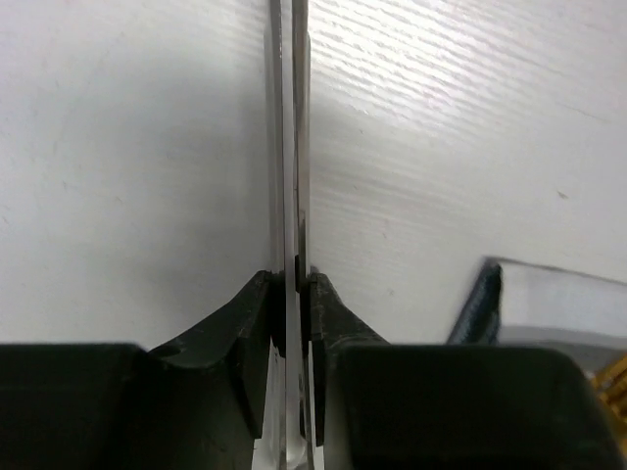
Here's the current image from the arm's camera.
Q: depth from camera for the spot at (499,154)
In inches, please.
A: Roughly 5.4in from the viewpoint.
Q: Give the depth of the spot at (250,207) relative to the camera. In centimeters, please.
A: Approximately 14.1cm.
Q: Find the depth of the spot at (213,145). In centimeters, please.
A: Maybe 13.3cm.
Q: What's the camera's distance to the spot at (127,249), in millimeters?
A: 146mm, roughly.
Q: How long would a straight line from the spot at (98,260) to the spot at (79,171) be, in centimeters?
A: roughly 3.4cm
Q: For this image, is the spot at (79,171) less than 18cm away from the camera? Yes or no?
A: Yes.
